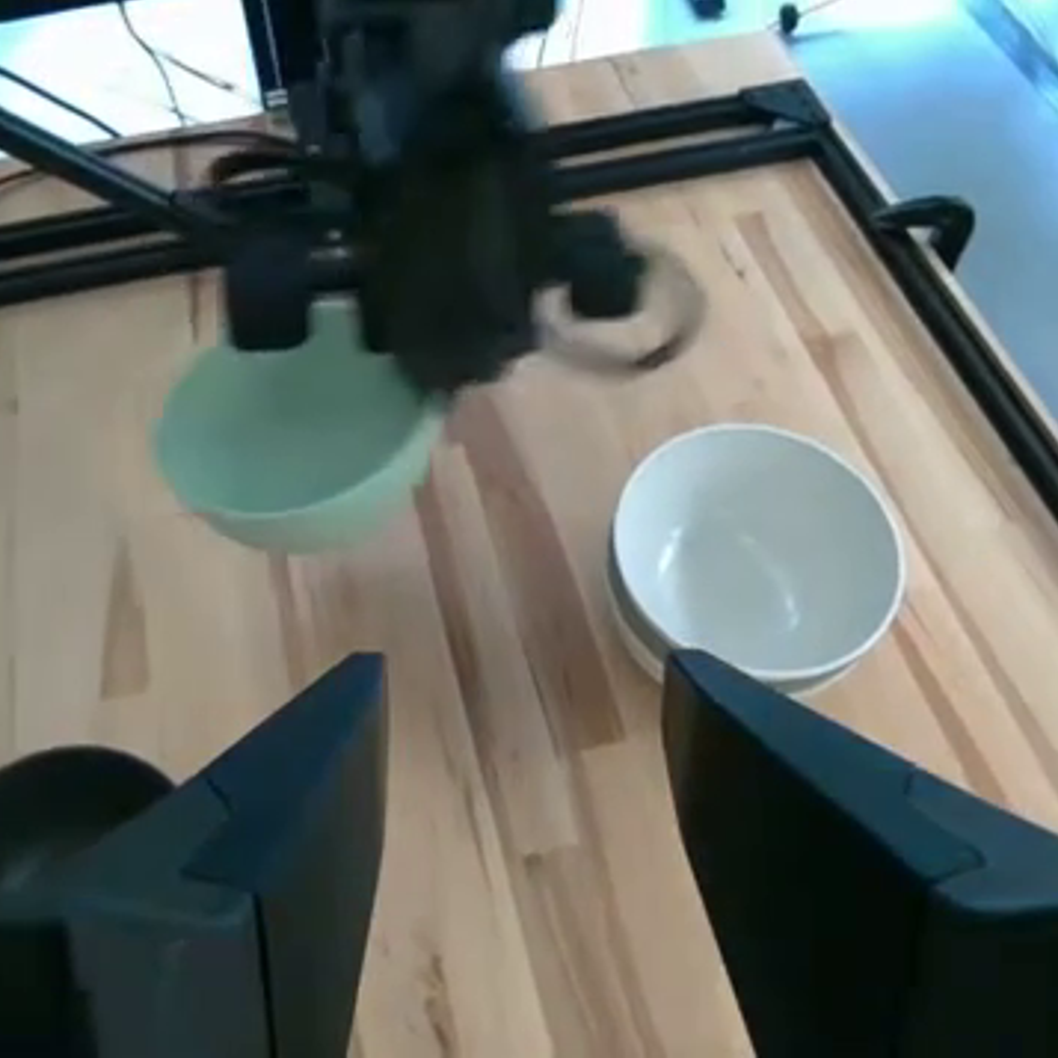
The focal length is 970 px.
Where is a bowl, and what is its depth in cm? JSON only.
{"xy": [757, 558], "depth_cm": 60.2}
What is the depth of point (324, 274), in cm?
43.6
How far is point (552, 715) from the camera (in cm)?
58.5
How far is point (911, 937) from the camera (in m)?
0.060
